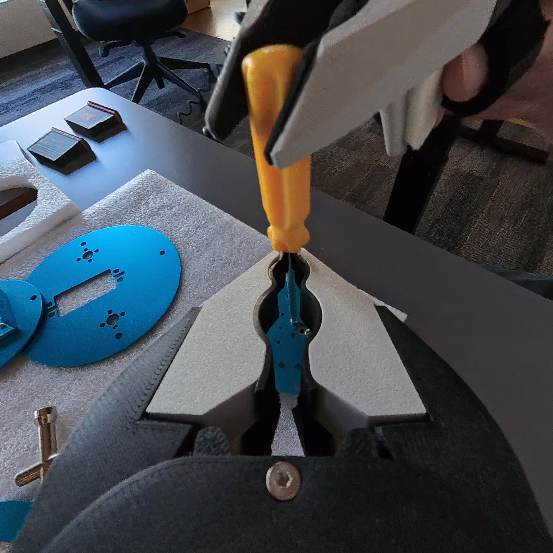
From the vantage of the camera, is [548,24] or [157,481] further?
[548,24]

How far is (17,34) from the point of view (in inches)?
87.73

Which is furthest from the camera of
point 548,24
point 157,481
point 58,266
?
point 58,266

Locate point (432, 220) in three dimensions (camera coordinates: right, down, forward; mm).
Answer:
(644, -229, 1147)

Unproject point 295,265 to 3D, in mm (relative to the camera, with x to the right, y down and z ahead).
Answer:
(9, -5, 126)

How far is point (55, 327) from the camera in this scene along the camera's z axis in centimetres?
20.8

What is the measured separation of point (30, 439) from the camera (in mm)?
170

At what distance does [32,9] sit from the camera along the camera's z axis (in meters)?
2.208

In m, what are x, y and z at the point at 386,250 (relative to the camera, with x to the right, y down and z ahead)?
(0.087, -0.020, 0.221)

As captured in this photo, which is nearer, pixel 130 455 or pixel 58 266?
pixel 130 455

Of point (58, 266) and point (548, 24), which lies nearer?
point (548, 24)

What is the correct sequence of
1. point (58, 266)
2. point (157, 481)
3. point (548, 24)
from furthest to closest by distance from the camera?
point (58, 266) > point (548, 24) > point (157, 481)

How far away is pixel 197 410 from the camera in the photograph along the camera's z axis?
0.217 ft

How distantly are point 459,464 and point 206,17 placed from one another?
11.590 ft

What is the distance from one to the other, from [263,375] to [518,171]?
5.570 feet

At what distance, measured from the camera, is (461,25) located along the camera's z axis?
0.066m

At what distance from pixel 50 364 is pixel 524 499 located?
23.7cm

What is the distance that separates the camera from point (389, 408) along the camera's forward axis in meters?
0.064

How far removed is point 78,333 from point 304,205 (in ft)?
0.607

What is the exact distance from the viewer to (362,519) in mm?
45

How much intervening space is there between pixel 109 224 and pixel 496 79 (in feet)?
0.905

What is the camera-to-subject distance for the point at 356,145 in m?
1.463

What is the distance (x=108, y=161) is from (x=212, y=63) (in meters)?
2.248
